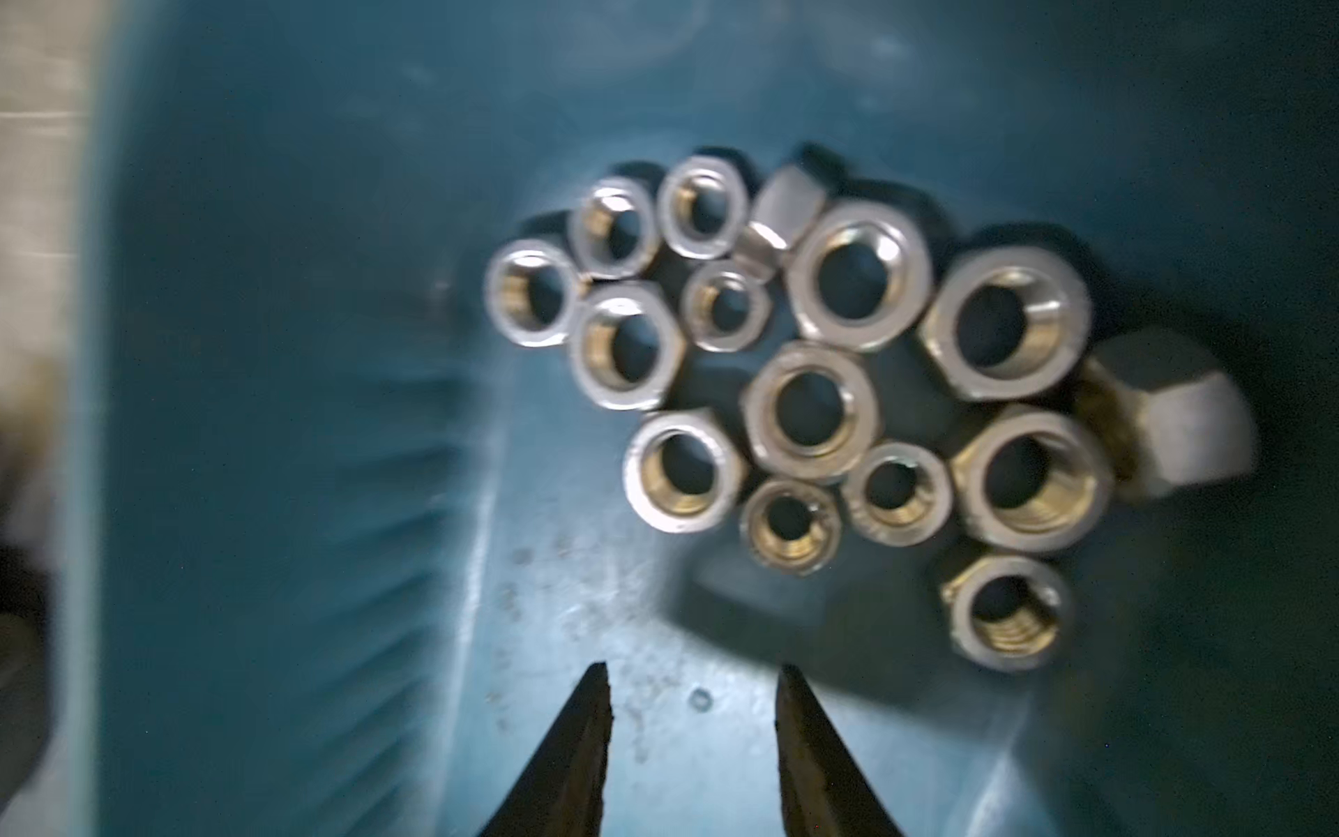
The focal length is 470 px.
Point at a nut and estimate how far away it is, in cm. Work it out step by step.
Pixel: (1164, 408)
Opposite edges: (1141, 329), (1183, 486)
Size in pixels = √((1183 - 1141)² + (486 - 329)²) = 163 px
True size ≈ 2.4 cm
Depth = focal length · true size / size in pixels = 470 · 2.4 / 163 = 6.9 cm
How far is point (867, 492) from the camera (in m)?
0.100
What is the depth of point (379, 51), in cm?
6.5
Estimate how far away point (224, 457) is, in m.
0.081
